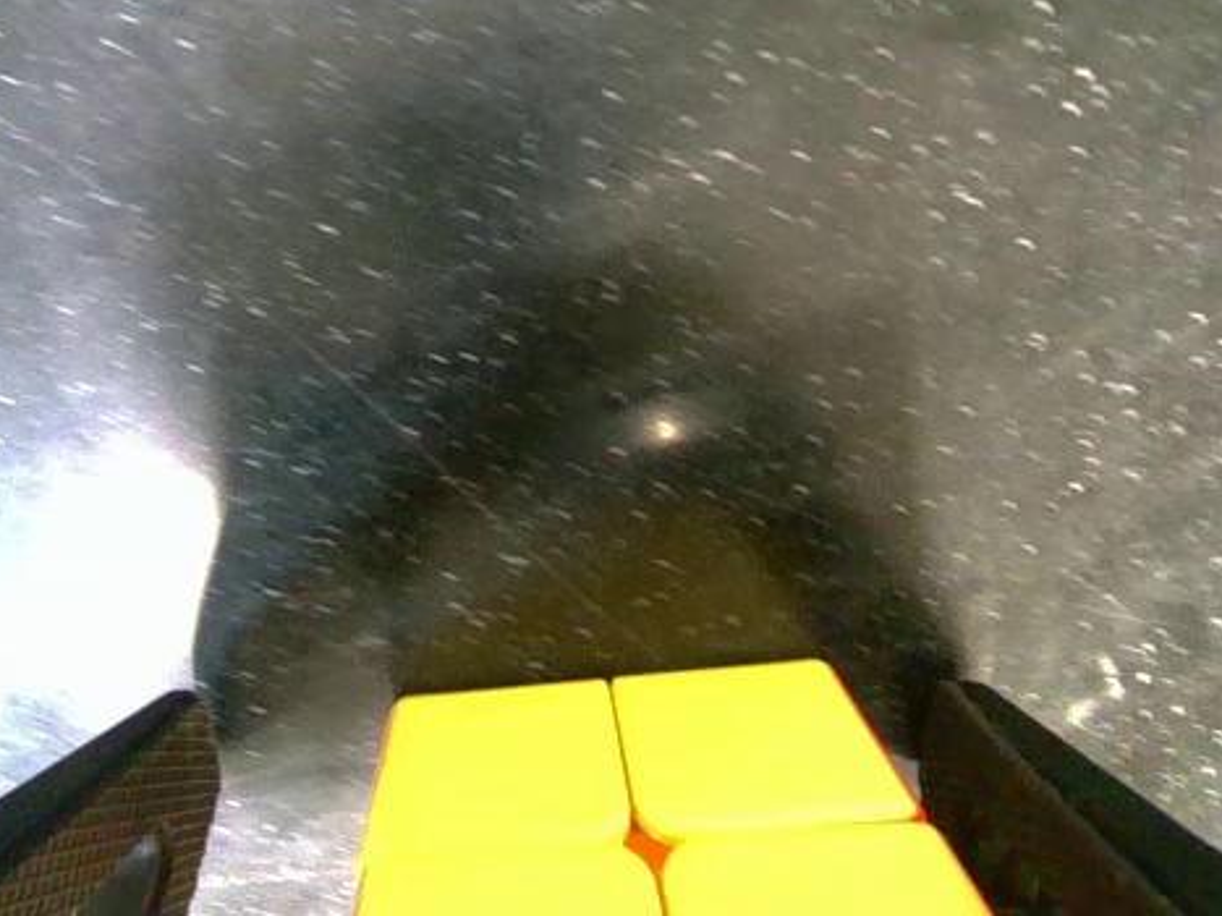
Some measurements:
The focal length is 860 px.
How far does the camera sit from the yellow block at pixel (754, 755)?
=> 8.6 centimetres
i wonder if the yellow block at pixel (754, 755) is wider than 4.1 centimetres
Return a boolean.
=> false
